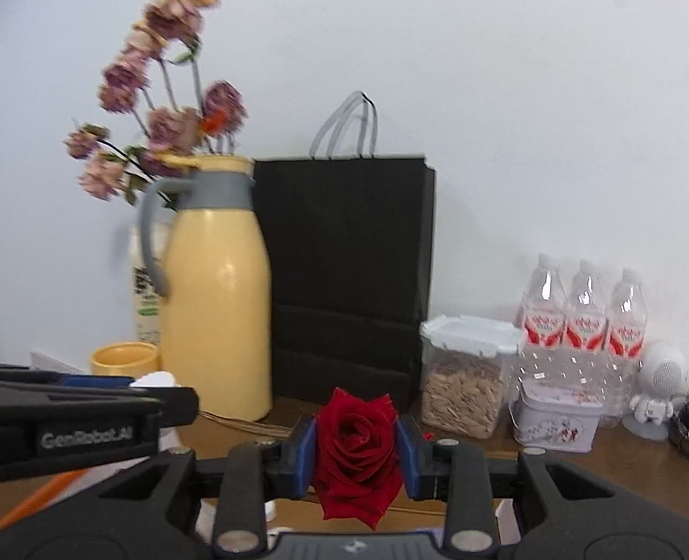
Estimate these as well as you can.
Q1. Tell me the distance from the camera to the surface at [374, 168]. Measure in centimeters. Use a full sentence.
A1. The surface at [374, 168] lies at roughly 47.4 centimeters from the camera.

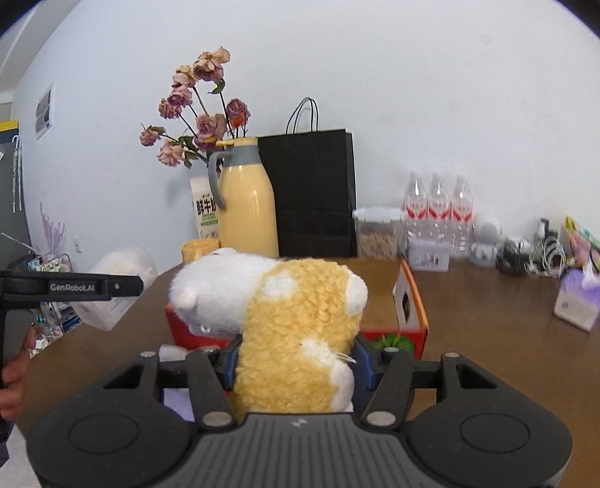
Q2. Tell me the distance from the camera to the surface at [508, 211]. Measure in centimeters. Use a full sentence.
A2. The surface at [508, 211] lies at roughly 60.8 centimeters from the camera.

